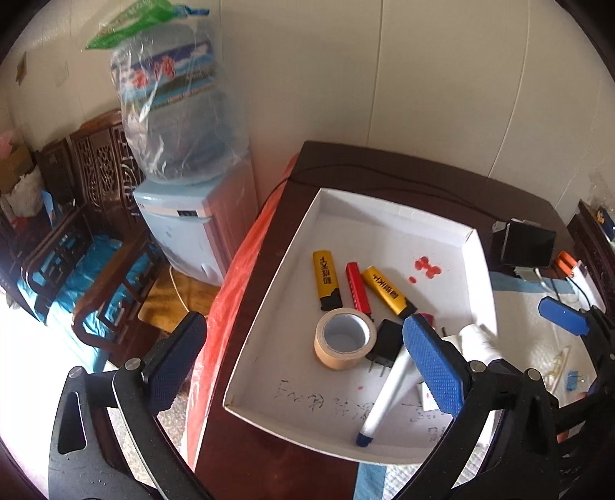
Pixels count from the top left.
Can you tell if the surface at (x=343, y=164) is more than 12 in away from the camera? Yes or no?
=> Yes.
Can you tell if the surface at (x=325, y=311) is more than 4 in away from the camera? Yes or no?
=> Yes.
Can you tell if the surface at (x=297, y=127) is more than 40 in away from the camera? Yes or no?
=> No.
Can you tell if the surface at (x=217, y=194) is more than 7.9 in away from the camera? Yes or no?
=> Yes.
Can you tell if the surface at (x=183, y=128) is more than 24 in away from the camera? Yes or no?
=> No.
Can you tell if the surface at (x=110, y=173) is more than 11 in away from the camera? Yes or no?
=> Yes.
